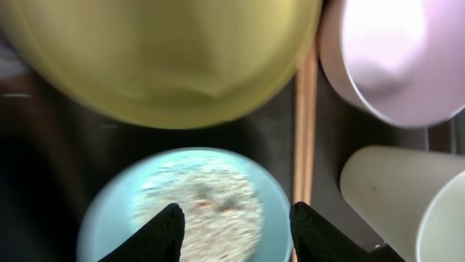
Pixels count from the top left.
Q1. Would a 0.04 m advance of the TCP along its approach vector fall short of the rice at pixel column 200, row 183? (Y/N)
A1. Y

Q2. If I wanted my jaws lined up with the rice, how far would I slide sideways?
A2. Left 0.024 m

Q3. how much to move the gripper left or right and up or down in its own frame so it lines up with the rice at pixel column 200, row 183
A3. Left 0.024 m and down 0.037 m

